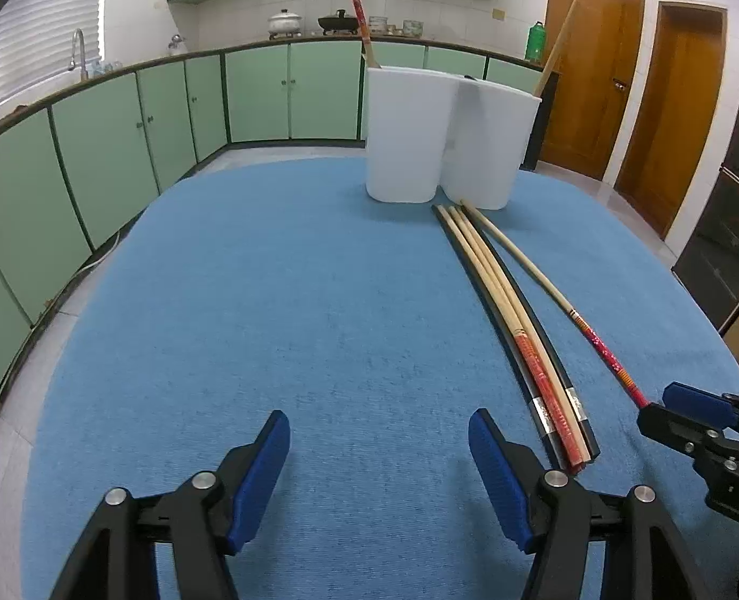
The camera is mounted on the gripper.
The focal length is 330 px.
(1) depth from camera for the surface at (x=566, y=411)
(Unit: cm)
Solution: 14 cm.
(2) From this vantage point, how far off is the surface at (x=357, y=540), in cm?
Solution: 10 cm.
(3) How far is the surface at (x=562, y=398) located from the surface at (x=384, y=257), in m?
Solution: 0.15 m.
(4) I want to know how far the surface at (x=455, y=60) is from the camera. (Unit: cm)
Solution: 150 cm.
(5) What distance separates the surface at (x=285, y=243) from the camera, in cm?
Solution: 24 cm.
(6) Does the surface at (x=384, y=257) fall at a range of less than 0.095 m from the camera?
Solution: No.
